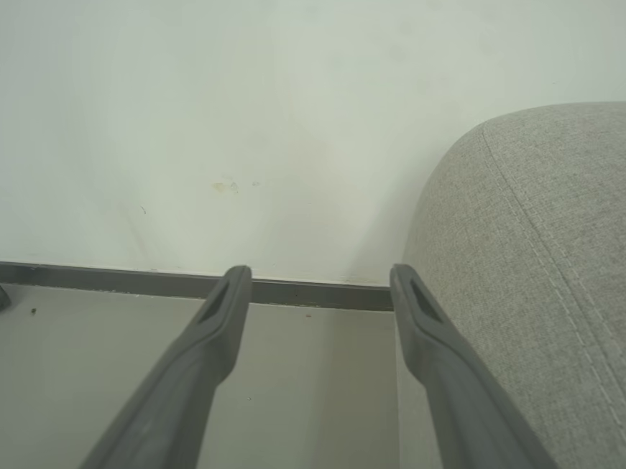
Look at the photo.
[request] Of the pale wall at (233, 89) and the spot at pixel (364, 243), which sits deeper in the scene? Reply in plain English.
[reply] Depth comparison of the pale wall at (233, 89) and the spot at pixel (364, 243): the farther is the spot at pixel (364, 243).
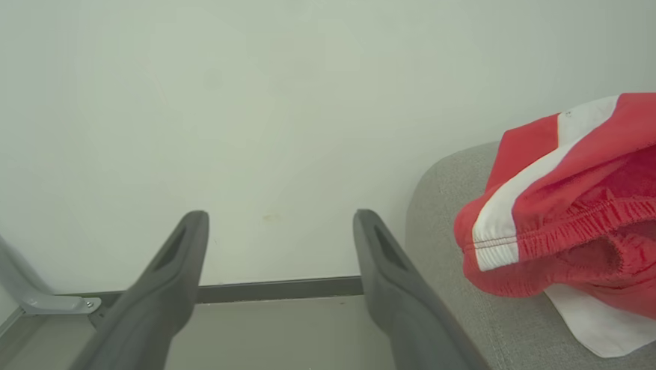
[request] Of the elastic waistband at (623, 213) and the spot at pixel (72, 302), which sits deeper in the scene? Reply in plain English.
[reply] Depth comparison of the elastic waistband at (623, 213) and the spot at pixel (72, 302): the farther is the spot at pixel (72, 302).
